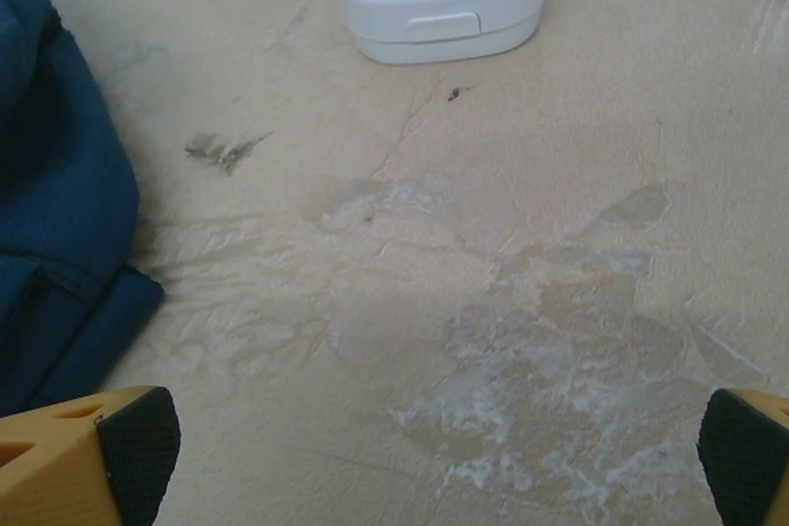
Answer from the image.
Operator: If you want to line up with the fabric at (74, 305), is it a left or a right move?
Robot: left
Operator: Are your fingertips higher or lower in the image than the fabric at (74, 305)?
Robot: lower
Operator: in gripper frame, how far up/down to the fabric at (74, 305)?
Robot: down 0.9 inches
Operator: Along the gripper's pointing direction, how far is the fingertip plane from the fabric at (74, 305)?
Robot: about 2.6 inches
